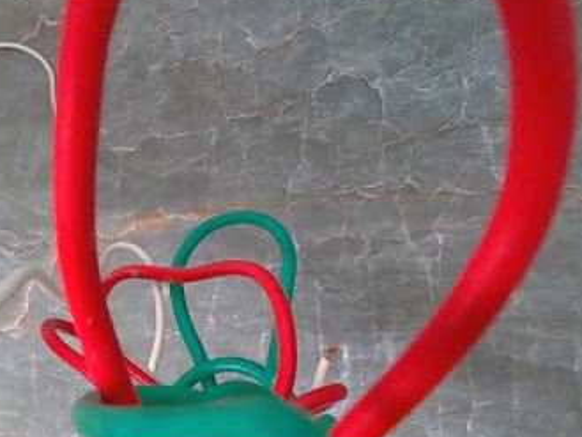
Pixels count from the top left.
- In this picture, how far from the camera is the spot at column 32, row 165?
- approximately 26.7 cm
- Please tell me the depth of the spot at column 549, row 306 as seen from the camera.
- approximately 17.3 cm
- Please tell me whether the spot at column 6, row 317 or the spot at column 432, row 255 is farther from the camera.
- the spot at column 6, row 317
- how far apart the spot at column 432, row 255 and the spot at column 268, row 147
- approximately 6.5 cm
- Estimate depth: the spot at column 46, row 377.
- approximately 23.9 cm
- How far from the camera would you say the spot at column 268, row 147 is?
- approximately 22.2 cm
- Tell me how far it is between the spot at column 46, row 377 and the spot at column 6, row 317.
- approximately 3.2 cm
- What is the Euclidean distance between the spot at column 87, row 275 and the spot at column 32, row 165?
- approximately 21.4 cm
